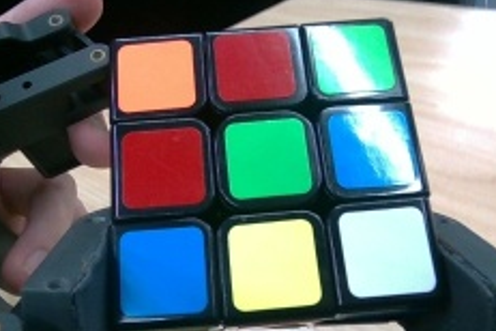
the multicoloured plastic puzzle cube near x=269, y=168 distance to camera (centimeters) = 8.4
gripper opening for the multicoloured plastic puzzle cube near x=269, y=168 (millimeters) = 56
